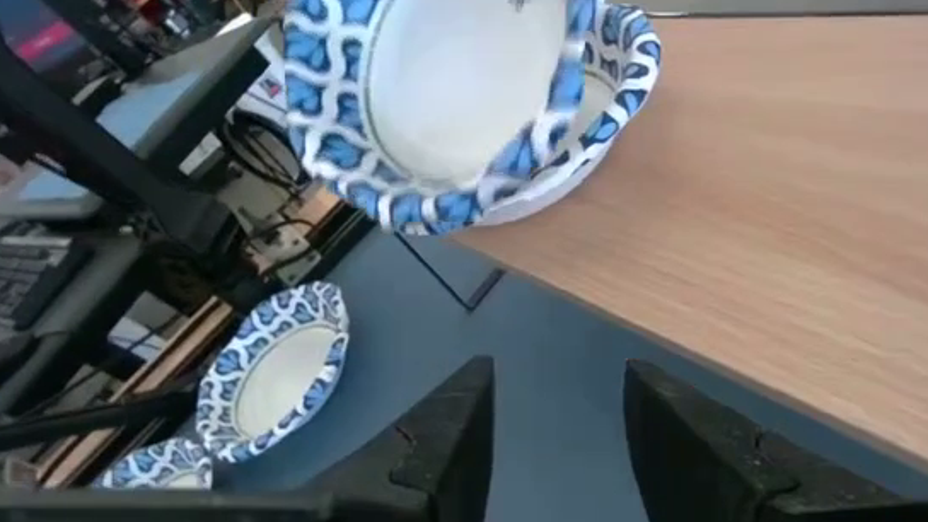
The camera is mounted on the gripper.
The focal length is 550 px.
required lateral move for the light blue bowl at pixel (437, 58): Left
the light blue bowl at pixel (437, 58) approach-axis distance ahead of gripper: 251 mm
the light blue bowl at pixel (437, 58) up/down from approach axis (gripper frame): 68 mm up
